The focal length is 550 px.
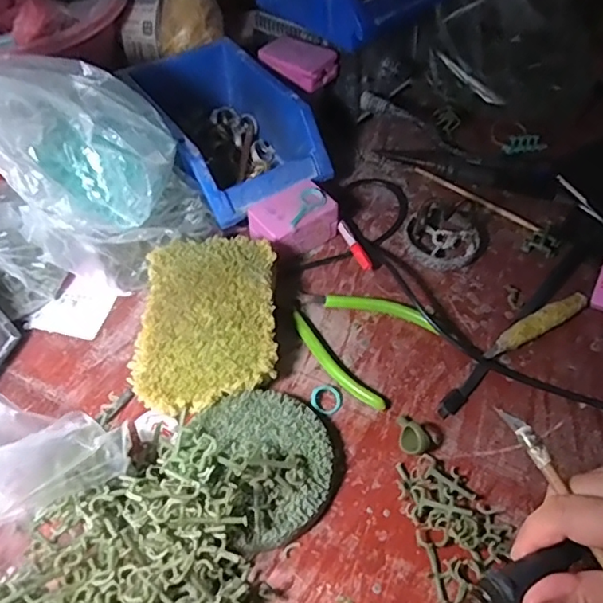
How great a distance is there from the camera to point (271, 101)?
54.8cm

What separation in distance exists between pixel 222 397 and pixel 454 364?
0.18 meters

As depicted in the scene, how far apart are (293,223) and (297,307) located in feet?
0.23

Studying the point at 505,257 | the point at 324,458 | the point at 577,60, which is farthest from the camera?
the point at 577,60

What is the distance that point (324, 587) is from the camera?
0.33 meters

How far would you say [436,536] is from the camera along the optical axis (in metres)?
0.34

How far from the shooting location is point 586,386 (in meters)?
0.41

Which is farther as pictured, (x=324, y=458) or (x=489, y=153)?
(x=489, y=153)

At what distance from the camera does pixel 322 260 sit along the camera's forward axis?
49.0 centimetres

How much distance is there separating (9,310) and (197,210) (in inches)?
6.33

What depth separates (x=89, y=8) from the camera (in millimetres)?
546

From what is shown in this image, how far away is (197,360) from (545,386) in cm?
26.3

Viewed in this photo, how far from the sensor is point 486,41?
0.55 m

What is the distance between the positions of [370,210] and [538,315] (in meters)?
0.19

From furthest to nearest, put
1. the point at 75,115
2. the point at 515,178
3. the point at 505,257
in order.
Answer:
1. the point at 515,178
2. the point at 505,257
3. the point at 75,115

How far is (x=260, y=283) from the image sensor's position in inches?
16.40

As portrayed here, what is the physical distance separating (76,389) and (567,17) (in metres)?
0.62

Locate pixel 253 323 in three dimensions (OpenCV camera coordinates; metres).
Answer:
(-0.034, 0.016, 0.400)

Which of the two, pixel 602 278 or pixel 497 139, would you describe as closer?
pixel 602 278

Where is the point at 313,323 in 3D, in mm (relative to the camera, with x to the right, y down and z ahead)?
(10, 18, 452)

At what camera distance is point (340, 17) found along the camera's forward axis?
518 mm

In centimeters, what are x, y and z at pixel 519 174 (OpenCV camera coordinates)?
(22.8, -13.3, 56.9)

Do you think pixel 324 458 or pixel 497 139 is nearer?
pixel 324 458
